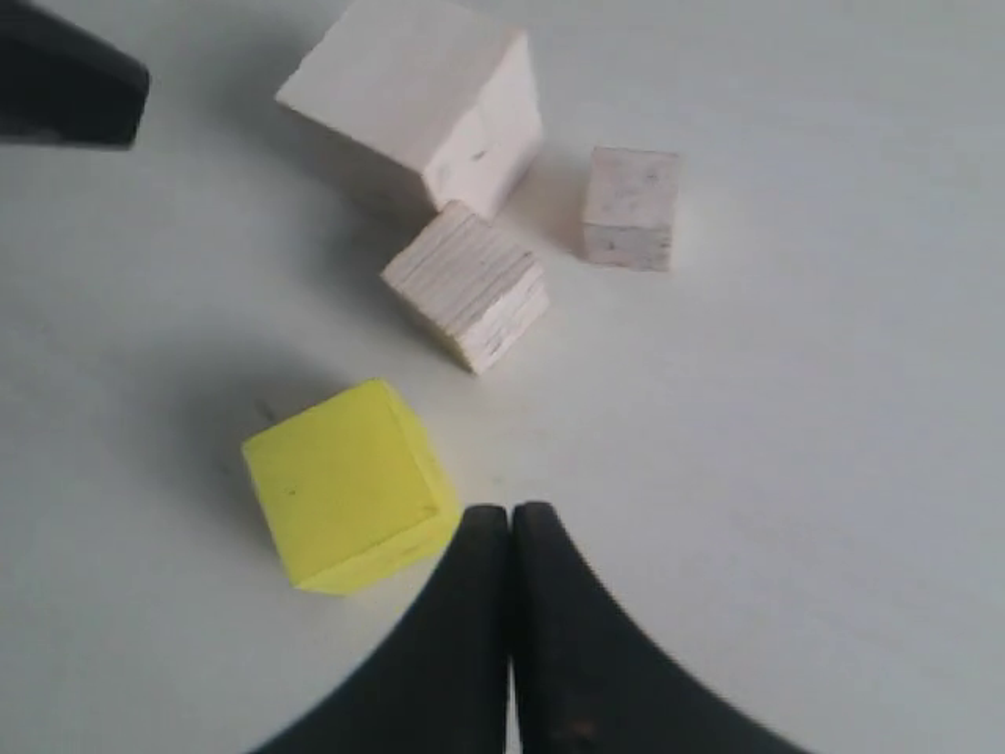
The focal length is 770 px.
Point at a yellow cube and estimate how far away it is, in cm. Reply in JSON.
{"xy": [357, 498], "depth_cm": 28.5}
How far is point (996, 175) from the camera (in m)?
0.358
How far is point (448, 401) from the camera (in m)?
0.358
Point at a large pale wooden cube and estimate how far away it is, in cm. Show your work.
Pixel: (420, 90)
Edge pixels: (327, 36), (523, 172)
Span in the image = sqrt((523 - 327)**2 + (172 - 36)**2) = 239 px
Actual span ~ 11.0 cm
Depth = focal length * actual span / span in the image = 770 * 11.0 / 239 = 35.4 cm
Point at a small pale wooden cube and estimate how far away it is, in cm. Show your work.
Pixel: (473, 283)
Edge pixels: (422, 232), (521, 332)
Span in the image = sqrt((521 - 422)**2 + (332 - 232)**2) = 141 px
Actual span ~ 6.4 cm
Depth = focal length * actual span / span in the image = 770 * 6.4 / 141 = 35.0 cm
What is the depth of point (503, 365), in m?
0.360
